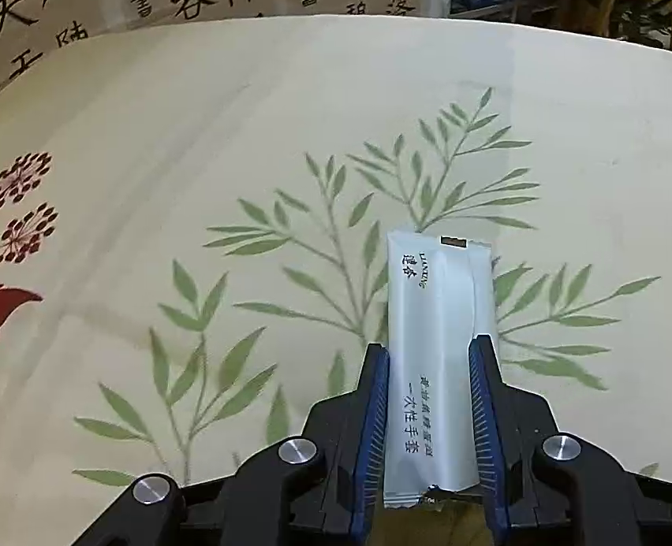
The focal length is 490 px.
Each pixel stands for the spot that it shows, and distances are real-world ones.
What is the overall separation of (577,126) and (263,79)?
0.193 meters

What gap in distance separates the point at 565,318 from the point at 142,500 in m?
0.141

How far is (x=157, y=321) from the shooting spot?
0.569ft

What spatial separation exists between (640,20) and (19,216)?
1367 mm

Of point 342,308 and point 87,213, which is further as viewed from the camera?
point 87,213

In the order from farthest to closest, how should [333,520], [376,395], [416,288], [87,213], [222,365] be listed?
[87,213] → [222,365] → [416,288] → [376,395] → [333,520]

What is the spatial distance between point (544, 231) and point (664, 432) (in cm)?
9.4

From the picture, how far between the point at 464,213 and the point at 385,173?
4.3cm

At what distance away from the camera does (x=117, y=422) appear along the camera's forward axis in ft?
0.484

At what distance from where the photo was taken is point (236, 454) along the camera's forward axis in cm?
13.8

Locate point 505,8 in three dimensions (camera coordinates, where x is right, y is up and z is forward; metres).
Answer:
(0.478, 0.788, 1.215)

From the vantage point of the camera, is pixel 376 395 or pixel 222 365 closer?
pixel 376 395

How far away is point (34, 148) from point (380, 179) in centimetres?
24.4

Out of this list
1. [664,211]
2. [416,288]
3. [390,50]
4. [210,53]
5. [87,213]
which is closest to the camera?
[416,288]

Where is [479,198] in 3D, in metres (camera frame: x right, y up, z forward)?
(0.060, 0.031, 0.197)

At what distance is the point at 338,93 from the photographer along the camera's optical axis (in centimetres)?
26.7

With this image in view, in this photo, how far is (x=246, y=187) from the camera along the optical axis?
219 millimetres

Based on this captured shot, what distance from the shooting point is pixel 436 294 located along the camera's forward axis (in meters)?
0.139

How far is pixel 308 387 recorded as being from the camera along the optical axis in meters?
0.151

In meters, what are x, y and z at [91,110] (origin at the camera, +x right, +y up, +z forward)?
(-0.177, 0.108, 0.298)

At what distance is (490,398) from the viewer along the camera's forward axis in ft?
0.311

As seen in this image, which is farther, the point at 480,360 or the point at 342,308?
the point at 342,308

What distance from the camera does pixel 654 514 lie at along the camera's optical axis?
0.060 meters
